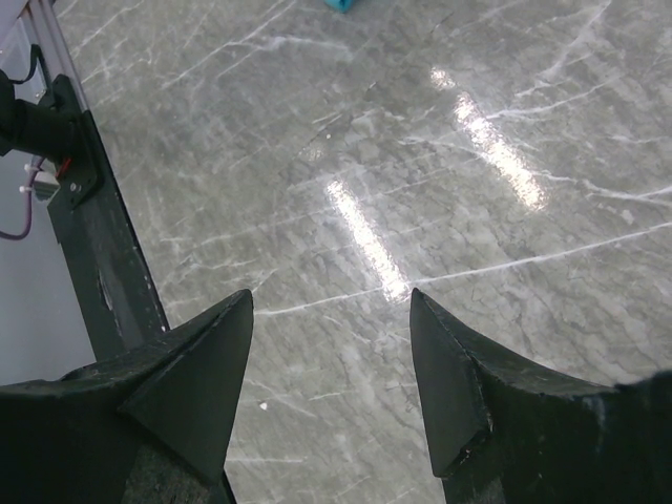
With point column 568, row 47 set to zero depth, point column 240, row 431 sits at 100 mm.
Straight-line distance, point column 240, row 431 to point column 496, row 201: 296 mm.
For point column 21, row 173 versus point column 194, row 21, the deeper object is point column 21, row 173.
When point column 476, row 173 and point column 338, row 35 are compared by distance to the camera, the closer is point column 476, row 173.
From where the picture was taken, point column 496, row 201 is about 289 mm away.
